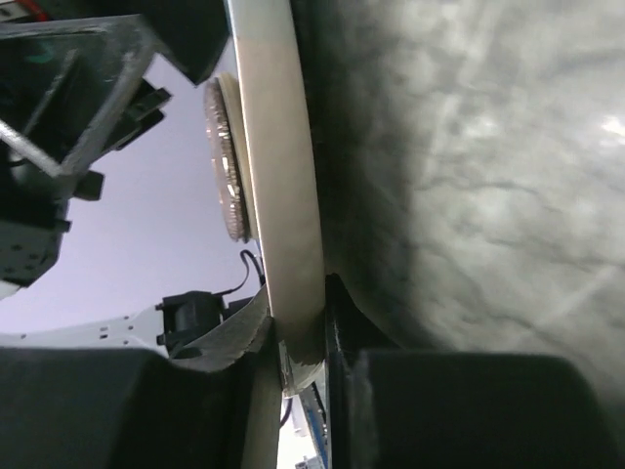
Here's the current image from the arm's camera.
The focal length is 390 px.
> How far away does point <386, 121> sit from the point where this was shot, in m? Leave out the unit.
0.088
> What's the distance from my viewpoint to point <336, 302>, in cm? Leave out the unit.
10.7
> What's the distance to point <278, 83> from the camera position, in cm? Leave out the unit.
8.8
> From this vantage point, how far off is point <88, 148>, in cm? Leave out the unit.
18.0
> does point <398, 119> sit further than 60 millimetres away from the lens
yes
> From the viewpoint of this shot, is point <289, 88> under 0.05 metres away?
no
